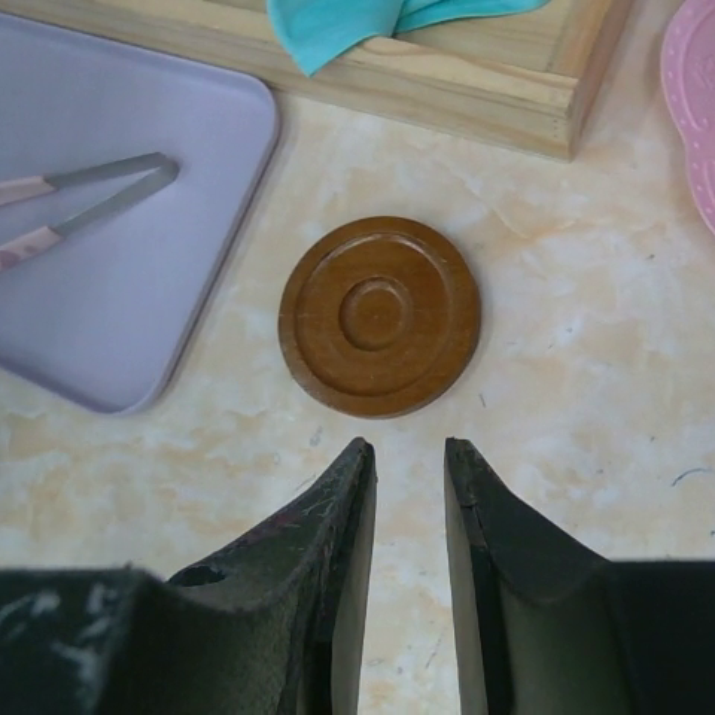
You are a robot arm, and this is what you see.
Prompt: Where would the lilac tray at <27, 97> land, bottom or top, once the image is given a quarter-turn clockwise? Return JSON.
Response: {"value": "top"}

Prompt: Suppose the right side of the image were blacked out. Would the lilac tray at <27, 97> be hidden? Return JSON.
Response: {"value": "no"}

